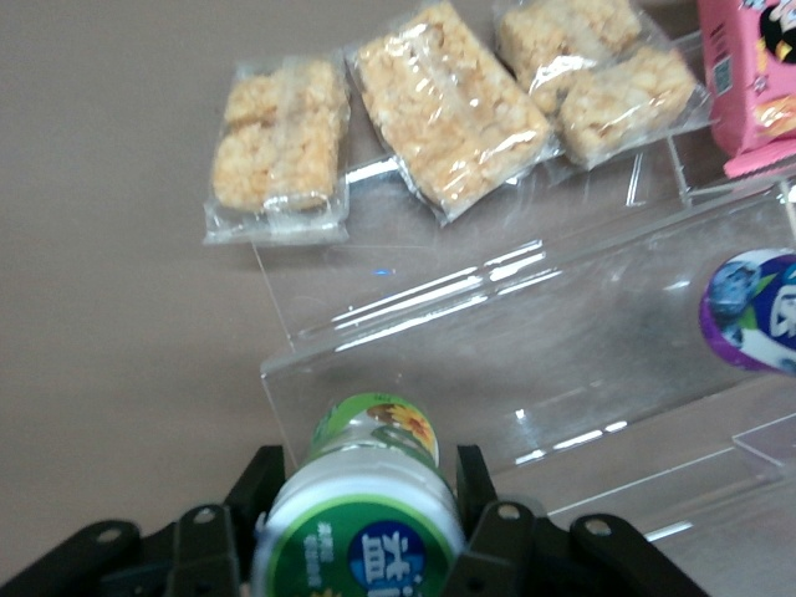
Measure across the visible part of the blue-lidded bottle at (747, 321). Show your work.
Actual size: about 4.5 cm
Edges: (747, 253), (747, 368)
Size in pixels = 368 - 253 = 115 px
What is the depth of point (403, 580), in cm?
11.3
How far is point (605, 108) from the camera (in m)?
0.23
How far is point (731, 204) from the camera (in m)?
0.20
